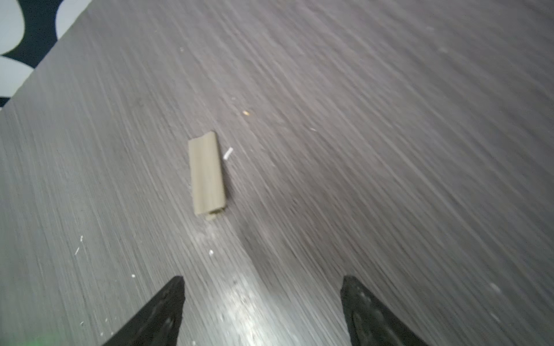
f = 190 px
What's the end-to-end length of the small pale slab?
5.6 cm.

